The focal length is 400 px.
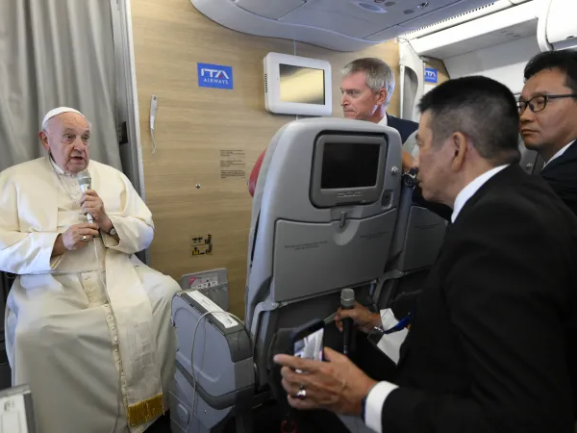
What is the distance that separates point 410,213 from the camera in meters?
1.87

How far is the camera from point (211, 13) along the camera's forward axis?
307cm

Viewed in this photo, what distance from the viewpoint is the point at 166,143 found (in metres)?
3.00

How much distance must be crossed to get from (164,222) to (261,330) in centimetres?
175

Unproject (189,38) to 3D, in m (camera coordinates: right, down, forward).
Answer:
(-0.76, -1.37, 3.06)

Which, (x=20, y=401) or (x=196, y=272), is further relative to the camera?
(x=196, y=272)

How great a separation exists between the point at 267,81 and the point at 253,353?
252 centimetres

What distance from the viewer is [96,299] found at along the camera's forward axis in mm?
2361

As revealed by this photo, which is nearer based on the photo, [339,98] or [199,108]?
[199,108]

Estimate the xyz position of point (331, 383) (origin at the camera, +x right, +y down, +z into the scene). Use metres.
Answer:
(0.11, 0.43, 1.03)

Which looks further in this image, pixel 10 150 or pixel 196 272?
pixel 196 272

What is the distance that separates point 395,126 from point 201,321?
1676mm

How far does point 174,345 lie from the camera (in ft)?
7.95

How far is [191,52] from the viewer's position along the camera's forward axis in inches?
121

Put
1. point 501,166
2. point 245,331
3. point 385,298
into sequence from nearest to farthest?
point 501,166 < point 245,331 < point 385,298

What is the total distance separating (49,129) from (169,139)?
811 millimetres

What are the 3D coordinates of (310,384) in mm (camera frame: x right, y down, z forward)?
(57, 443, 1047)

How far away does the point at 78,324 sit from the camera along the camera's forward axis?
209cm

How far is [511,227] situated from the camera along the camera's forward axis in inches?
31.8

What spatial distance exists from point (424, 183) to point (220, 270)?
2.46 metres

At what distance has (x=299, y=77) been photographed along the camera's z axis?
363cm

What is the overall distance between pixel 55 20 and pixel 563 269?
10.3 ft

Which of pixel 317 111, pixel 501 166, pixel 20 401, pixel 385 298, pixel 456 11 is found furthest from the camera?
pixel 317 111
